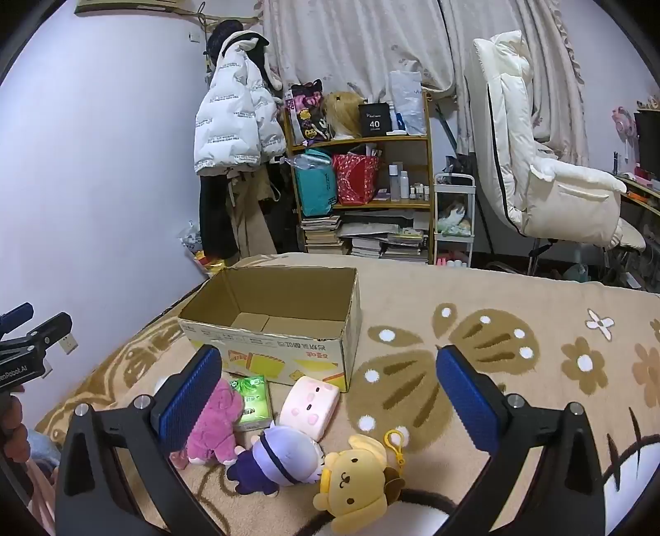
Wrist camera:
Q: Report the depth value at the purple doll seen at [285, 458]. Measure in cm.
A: 20.2 centimeters
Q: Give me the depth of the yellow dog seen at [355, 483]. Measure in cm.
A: 17.7 centimeters
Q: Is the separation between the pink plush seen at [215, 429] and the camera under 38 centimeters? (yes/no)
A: yes
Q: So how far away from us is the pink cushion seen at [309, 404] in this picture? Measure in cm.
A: 25.8 centimeters
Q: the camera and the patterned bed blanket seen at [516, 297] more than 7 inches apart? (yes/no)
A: yes
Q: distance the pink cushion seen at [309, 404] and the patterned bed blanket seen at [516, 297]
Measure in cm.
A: 45.9 centimeters
